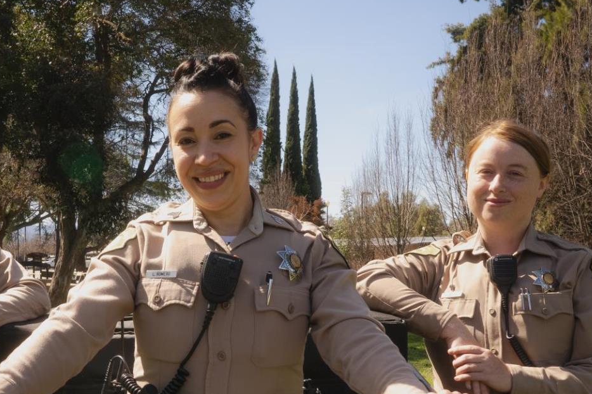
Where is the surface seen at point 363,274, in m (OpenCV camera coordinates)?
(0.26, 0.31, 3.22)

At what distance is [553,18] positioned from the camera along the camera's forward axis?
26288 mm

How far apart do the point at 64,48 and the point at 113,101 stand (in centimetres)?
211

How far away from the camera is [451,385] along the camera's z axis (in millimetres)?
3013

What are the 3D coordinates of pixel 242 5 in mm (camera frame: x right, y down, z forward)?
(-1709, -5862, 25194)

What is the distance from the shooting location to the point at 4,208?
3274cm

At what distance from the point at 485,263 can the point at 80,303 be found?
1.56 meters

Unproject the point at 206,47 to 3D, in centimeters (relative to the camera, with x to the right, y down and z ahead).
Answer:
(-266, -437, 2376)

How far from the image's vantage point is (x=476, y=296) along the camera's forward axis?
3028 millimetres

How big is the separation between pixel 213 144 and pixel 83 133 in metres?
19.1

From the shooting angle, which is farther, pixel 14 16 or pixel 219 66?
pixel 14 16

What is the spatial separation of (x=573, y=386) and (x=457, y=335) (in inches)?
15.8

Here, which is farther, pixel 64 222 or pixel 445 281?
pixel 64 222

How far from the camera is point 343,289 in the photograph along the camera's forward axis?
2.47 meters

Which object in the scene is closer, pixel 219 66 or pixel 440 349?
pixel 219 66

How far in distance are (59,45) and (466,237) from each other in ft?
65.6

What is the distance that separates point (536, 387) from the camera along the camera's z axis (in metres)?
2.68

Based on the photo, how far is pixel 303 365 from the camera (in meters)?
2.76

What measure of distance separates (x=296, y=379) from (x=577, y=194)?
19.4m

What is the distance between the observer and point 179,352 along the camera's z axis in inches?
91.9

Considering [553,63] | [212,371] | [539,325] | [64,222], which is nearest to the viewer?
[212,371]

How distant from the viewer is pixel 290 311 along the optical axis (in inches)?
94.7

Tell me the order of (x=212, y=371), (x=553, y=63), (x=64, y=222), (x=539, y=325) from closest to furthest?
(x=212, y=371) < (x=539, y=325) < (x=553, y=63) < (x=64, y=222)
